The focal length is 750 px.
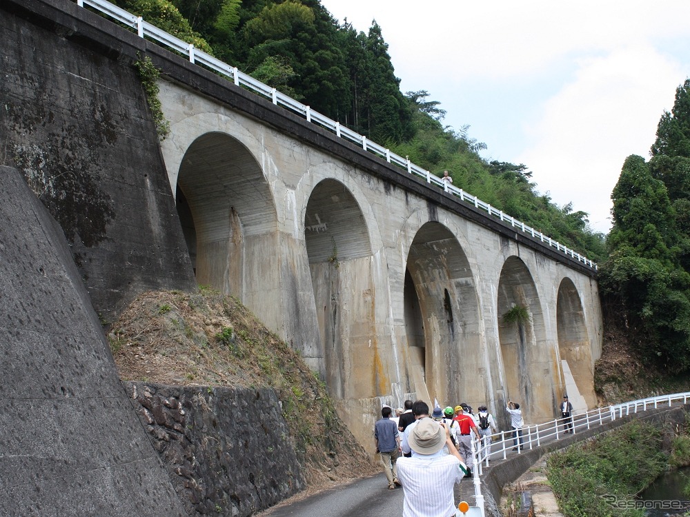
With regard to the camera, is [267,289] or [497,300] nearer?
[267,289]

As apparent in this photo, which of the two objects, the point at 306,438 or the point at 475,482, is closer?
the point at 475,482

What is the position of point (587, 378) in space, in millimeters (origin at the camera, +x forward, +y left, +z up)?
(36094, -11738, -5794)

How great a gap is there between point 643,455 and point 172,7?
66.6ft

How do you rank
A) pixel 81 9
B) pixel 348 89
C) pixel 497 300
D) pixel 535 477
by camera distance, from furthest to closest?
pixel 348 89 → pixel 497 300 → pixel 535 477 → pixel 81 9

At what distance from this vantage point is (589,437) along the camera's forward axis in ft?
69.7

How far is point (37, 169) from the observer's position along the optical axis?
10.5 metres

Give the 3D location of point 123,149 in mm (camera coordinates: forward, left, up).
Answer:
(12055, 3574, 1757)

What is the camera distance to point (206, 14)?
32.8 m

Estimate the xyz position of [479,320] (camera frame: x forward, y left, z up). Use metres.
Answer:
(25.28, -4.55, -2.09)

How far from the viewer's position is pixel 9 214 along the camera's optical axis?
8188 mm

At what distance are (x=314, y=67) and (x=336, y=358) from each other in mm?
22267

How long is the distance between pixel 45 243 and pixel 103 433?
250 cm

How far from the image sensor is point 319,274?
66.1ft

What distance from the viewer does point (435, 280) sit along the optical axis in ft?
84.7

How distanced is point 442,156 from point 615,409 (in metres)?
26.5

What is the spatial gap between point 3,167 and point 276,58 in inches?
1081

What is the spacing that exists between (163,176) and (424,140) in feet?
133

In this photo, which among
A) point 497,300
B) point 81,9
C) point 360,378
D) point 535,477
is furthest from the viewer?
point 497,300

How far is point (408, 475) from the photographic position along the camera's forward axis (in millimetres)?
4961

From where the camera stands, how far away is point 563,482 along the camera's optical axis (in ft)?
44.1

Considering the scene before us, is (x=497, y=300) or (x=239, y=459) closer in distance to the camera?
(x=239, y=459)

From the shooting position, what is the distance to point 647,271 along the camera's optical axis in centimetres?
3584
